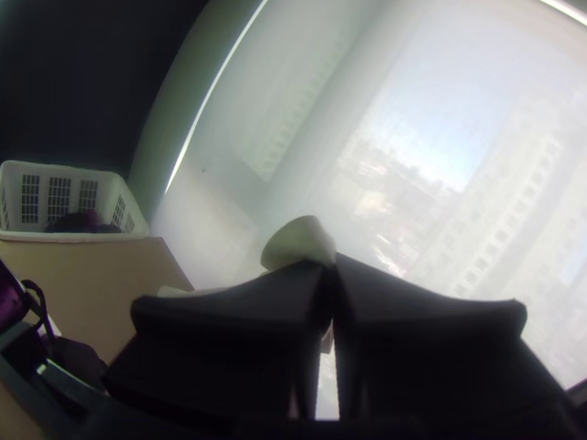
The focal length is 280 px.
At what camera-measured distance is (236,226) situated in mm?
939

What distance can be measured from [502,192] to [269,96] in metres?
0.747

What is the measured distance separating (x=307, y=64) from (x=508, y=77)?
23.18 inches

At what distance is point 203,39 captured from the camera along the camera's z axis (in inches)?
44.93

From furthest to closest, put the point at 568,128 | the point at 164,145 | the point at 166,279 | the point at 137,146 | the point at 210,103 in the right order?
the point at 137,146 > the point at 164,145 > the point at 210,103 > the point at 166,279 > the point at 568,128

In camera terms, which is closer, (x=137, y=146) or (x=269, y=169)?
(x=269, y=169)

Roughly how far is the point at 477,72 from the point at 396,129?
25.7 centimetres

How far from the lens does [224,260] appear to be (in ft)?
3.201

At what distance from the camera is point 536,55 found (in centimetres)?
38.7

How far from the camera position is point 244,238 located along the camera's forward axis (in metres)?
0.915

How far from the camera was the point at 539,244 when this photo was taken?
0.429 meters

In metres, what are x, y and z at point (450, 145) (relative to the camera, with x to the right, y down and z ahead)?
(0.355, -0.165, 0.549)

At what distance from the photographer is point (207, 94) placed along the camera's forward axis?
1070 millimetres

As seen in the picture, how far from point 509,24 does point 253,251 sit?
100.8 centimetres

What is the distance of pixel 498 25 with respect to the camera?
434mm

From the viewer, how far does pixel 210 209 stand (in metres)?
1.018

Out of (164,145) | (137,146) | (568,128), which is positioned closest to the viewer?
(568,128)

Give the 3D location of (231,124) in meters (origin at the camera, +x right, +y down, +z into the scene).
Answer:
(-0.234, -0.341, 0.964)

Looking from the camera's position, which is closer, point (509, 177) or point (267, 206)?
point (509, 177)

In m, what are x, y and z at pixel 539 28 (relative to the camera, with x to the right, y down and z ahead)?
(0.602, -0.467, 0.362)

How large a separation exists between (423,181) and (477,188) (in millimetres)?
129

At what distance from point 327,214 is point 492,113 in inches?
19.33

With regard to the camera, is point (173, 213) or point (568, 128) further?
point (173, 213)
